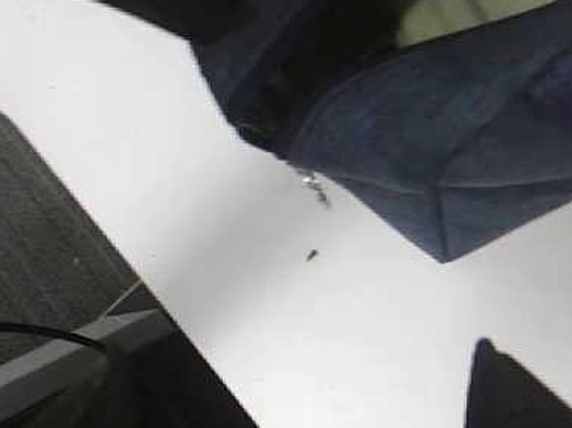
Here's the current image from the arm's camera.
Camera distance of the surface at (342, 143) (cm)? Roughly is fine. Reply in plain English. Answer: Looks like 23 centimetres.
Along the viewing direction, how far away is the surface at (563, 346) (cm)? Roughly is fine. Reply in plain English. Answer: The camera is 35 centimetres from the surface at (563, 346).
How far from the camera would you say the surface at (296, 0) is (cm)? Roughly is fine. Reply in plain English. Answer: Its depth is about 22 centimetres.
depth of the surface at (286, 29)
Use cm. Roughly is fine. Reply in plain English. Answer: 23 centimetres or so.
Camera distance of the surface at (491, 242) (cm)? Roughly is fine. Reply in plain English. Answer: It's roughly 36 centimetres from the lens.
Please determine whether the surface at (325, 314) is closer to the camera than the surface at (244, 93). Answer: No.
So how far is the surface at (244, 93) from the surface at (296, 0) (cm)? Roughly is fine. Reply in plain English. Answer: About 3 centimetres apart.
